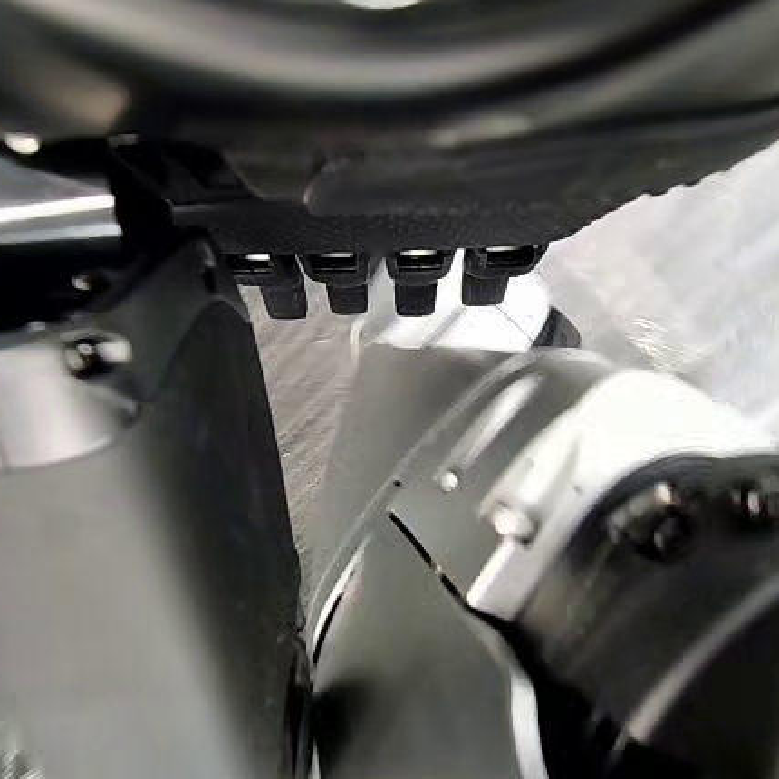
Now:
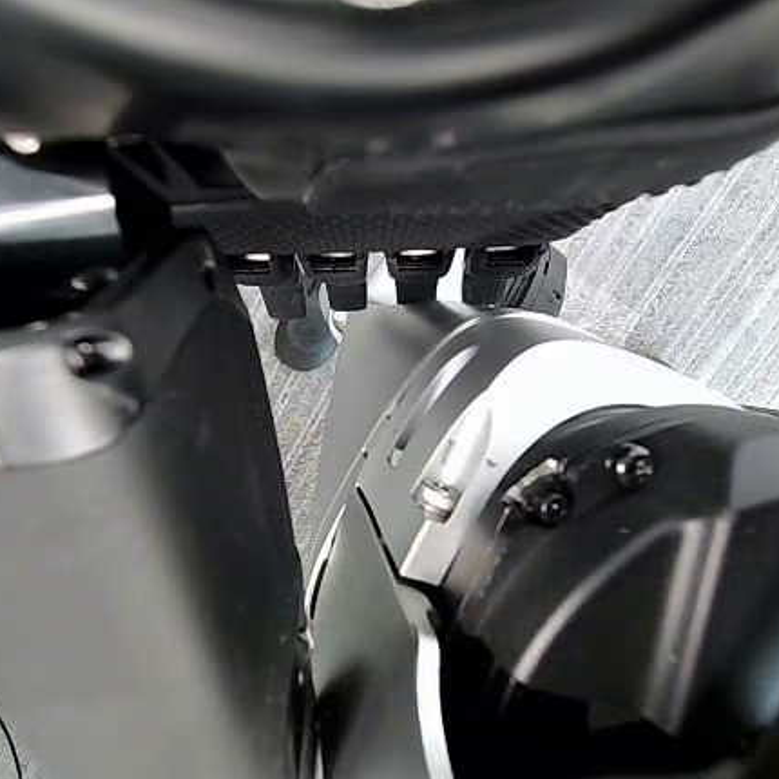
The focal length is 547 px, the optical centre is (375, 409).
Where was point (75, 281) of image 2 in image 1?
on the gripper
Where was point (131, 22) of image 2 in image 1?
on the gripper
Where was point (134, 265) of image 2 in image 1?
on the gripper
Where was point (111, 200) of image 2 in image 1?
on the gripper
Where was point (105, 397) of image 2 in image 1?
on the gripper
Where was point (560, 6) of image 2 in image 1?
on the gripper
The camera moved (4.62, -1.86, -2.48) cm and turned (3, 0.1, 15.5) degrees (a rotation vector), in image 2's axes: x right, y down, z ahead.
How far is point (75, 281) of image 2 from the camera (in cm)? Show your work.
Match in image 1: it moves with the camera, so can't triangulate
Depth by eye ≈ 5.3 cm
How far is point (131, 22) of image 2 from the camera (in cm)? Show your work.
Match in image 1: it moves with the camera, so can't triangulate
Depth by eye ≈ 4.0 cm
